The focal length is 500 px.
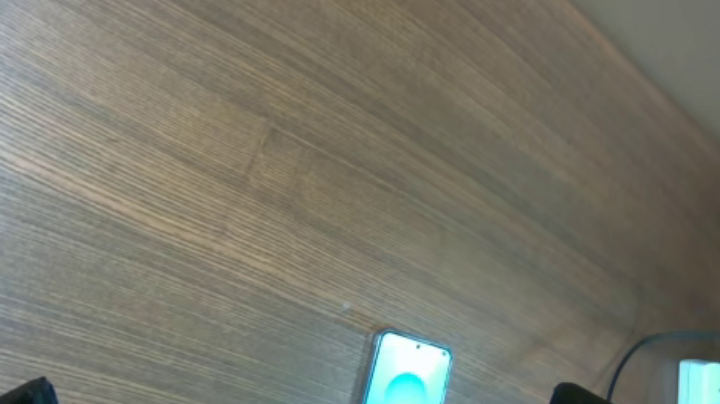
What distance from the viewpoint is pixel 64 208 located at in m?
0.268

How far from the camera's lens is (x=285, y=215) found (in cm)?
34.2

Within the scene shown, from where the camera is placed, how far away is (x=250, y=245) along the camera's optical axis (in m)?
0.325

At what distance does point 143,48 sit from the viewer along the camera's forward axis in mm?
304

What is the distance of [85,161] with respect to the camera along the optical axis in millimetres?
278

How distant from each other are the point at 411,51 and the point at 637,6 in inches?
10.36

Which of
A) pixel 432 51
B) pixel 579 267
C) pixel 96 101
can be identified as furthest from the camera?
pixel 579 267

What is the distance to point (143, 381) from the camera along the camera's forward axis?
279mm

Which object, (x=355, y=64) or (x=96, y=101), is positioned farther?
(x=355, y=64)

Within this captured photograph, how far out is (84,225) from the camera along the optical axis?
0.273 metres

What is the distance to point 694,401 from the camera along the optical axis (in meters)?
0.539

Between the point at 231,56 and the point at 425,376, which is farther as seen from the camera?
the point at 425,376

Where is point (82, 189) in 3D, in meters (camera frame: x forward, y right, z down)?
(0.275, -0.160, -0.007)

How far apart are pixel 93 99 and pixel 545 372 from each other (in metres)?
0.425

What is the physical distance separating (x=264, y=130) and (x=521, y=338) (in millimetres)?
286

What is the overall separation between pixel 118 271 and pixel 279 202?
0.113 m

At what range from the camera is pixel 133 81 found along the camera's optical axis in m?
0.298

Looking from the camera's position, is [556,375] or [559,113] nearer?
[556,375]

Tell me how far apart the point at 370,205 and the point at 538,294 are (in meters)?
0.193

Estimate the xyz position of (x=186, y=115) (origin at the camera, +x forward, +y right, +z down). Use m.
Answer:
(0.313, -0.111, -0.055)

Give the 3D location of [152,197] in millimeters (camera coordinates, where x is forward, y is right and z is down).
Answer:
(295, -127, -3)

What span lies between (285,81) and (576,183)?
313 mm

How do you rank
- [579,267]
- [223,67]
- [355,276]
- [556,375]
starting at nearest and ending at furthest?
[223,67] → [355,276] → [556,375] → [579,267]
